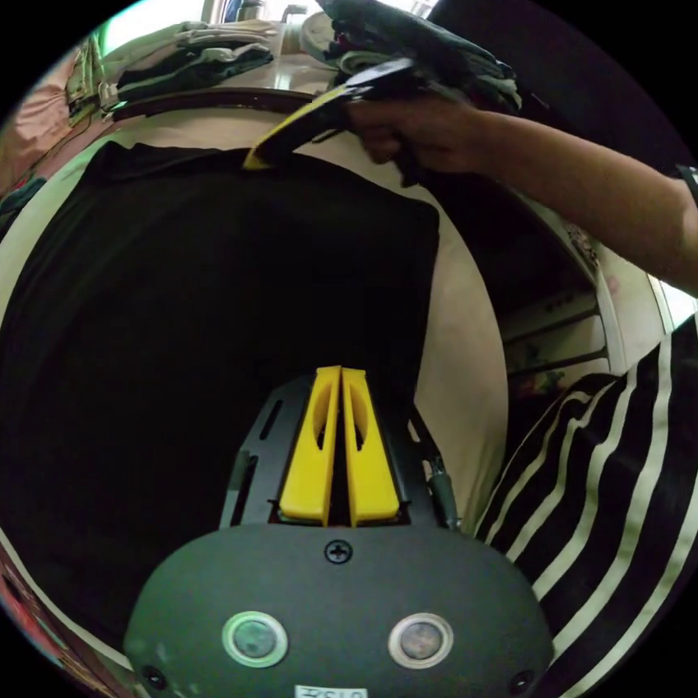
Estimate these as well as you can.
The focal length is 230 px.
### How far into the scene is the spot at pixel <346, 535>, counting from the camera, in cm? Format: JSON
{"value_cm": 4.2}

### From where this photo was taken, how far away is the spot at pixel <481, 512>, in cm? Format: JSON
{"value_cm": 24.3}

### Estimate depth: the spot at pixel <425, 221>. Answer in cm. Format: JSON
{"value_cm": 33.0}

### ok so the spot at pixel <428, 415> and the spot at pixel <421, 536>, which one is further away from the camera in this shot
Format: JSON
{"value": "spot at pixel <428, 415>"}

